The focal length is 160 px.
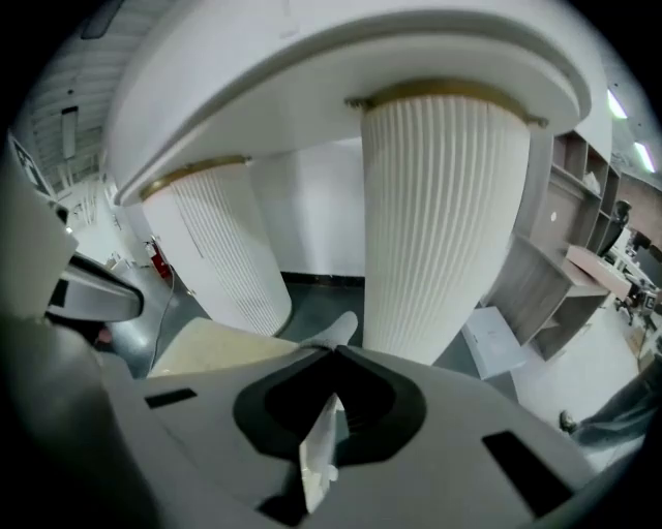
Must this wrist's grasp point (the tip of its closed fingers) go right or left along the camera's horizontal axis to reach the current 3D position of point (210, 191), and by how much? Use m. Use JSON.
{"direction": "left", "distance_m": 0.330}

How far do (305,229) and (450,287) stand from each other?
69.1cm

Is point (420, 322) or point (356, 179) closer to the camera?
point (420, 322)

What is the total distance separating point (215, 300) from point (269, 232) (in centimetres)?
48.2

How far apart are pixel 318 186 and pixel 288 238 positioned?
327mm

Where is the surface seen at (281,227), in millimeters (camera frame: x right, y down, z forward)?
(-277, -216, 799)

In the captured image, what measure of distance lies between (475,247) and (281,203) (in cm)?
76.8

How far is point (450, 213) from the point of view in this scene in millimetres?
157

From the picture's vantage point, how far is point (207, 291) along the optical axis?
449 millimetres

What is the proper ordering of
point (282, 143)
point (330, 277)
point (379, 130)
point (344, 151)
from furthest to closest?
1. point (330, 277)
2. point (344, 151)
3. point (282, 143)
4. point (379, 130)

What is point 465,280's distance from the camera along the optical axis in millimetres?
195

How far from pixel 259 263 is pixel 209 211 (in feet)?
0.84

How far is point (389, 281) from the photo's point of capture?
0.910 feet

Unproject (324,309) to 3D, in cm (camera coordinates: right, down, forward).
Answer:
(-4.9, 22.1, 81.3)

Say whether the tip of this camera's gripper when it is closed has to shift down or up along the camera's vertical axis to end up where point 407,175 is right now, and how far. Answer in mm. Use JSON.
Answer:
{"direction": "up", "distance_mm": 166}

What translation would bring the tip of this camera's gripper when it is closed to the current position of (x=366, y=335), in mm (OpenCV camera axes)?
(115, 168, 377)

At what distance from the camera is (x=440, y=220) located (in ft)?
0.55

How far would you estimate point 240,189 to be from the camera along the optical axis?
0.43 metres

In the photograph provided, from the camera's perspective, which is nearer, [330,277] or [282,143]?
[282,143]

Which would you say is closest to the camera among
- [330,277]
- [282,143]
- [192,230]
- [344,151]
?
[192,230]

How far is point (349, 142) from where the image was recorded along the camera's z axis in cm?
50.6

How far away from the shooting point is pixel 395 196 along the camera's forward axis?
193mm

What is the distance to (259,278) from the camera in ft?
1.85

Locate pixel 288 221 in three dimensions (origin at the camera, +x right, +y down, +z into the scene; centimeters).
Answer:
(-23.5, -24.0, 77.0)

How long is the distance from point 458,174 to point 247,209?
0.56m

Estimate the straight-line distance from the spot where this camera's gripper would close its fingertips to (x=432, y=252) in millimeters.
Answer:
187
